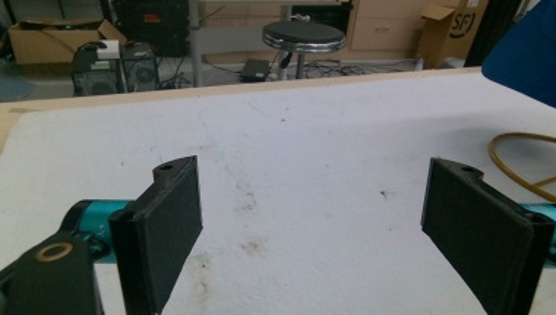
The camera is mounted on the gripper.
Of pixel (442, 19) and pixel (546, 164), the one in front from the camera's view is pixel (546, 164).
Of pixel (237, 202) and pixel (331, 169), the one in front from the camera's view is pixel (237, 202).
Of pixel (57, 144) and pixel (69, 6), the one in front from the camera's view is pixel (57, 144).
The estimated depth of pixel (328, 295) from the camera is 7 in.
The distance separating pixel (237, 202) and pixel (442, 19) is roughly 118 in.
